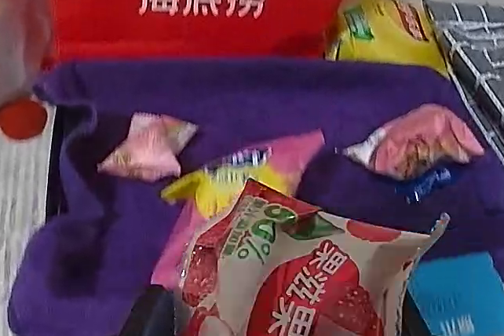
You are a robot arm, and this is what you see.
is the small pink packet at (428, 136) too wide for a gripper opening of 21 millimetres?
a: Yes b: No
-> a
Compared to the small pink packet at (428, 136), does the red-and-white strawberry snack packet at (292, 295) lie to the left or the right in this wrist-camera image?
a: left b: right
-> a
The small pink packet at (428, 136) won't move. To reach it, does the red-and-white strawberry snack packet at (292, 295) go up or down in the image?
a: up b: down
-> a
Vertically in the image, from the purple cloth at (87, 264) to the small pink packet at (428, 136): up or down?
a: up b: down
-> a
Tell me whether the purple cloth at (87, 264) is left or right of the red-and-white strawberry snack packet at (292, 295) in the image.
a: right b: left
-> b
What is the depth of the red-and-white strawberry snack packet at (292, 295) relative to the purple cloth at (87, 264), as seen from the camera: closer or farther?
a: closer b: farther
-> a
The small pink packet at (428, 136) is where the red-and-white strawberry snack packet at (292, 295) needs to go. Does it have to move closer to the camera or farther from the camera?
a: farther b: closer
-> a
